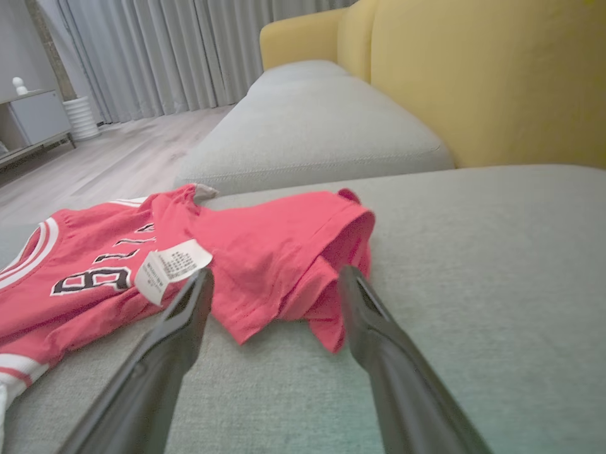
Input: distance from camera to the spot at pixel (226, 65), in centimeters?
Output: About 329.9 cm.
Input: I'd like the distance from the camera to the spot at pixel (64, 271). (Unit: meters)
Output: Approximately 0.249 m.
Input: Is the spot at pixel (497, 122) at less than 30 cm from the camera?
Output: no
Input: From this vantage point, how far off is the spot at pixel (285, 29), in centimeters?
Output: Somewhere near 256.1 cm.
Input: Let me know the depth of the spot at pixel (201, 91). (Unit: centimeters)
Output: Close to 340.1 cm.
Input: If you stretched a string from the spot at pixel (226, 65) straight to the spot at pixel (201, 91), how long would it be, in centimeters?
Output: Around 38.8 cm.
